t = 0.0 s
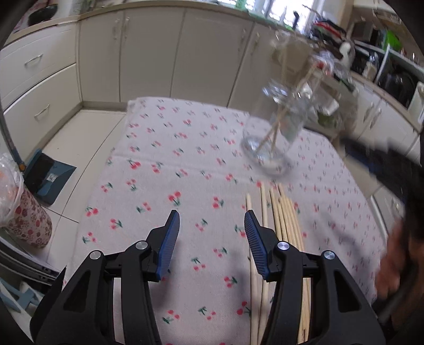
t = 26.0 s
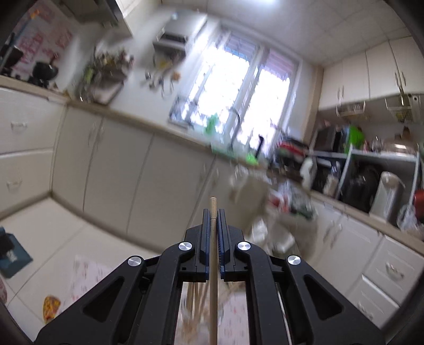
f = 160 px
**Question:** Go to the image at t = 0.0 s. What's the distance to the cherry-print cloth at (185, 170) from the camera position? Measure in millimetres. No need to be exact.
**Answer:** Approximately 194 millimeters.

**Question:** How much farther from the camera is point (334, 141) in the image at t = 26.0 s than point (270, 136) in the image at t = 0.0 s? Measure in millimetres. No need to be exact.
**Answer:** 906 millimeters.

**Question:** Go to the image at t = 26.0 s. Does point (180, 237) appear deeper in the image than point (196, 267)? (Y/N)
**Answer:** Y.

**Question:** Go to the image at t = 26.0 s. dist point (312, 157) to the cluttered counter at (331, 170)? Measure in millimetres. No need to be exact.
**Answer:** Approximately 206 millimeters.

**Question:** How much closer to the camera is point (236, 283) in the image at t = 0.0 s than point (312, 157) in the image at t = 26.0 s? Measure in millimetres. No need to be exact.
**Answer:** 1068 millimeters.

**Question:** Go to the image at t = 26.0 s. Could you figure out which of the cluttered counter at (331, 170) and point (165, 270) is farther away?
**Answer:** The cluttered counter at (331, 170).

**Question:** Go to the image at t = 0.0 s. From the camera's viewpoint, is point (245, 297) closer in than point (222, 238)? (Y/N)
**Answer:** Y.

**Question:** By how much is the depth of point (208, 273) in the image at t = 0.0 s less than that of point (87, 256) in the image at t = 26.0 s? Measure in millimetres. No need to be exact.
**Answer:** 507 millimeters.

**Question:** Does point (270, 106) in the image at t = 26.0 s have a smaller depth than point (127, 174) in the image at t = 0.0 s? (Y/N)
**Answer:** N.

